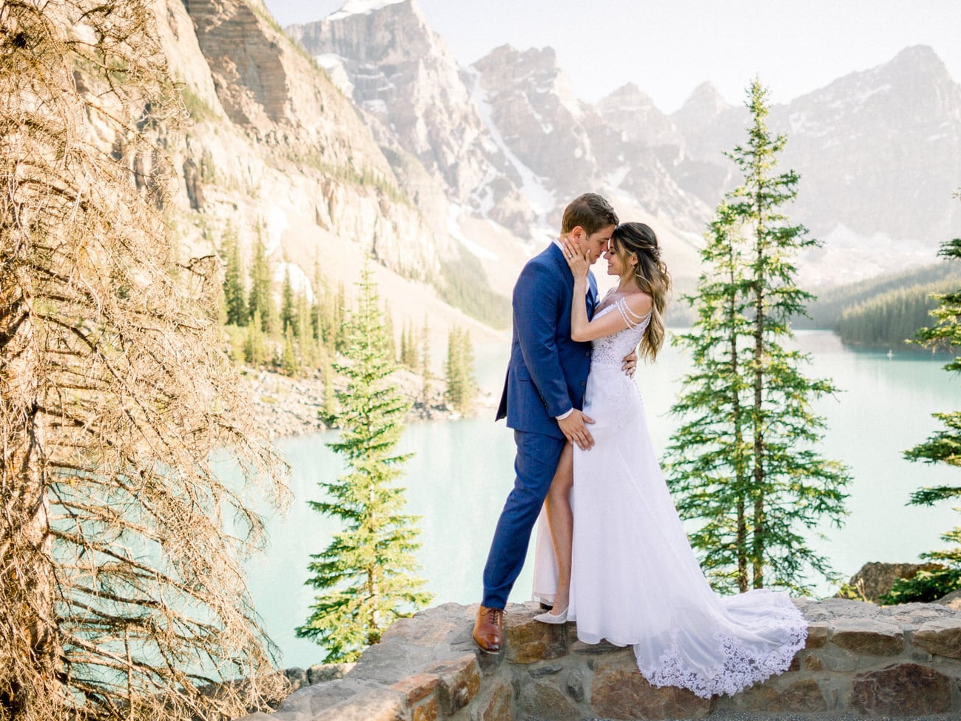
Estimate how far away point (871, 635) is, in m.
3.420
